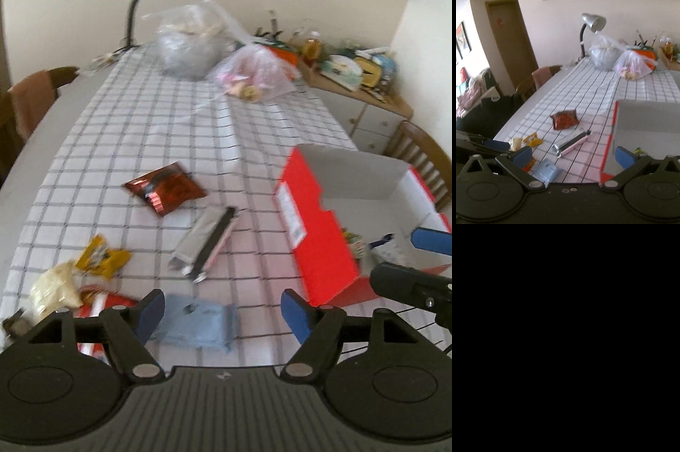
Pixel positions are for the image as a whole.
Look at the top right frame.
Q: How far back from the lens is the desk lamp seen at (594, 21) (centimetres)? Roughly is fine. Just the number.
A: 65
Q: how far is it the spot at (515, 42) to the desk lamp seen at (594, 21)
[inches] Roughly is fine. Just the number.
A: 82
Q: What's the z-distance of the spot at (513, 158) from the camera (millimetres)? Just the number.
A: 90
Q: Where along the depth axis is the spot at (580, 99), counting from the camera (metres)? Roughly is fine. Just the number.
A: 0.57
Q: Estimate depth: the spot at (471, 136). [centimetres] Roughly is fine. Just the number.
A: 17
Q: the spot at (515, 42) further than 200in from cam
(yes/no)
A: No
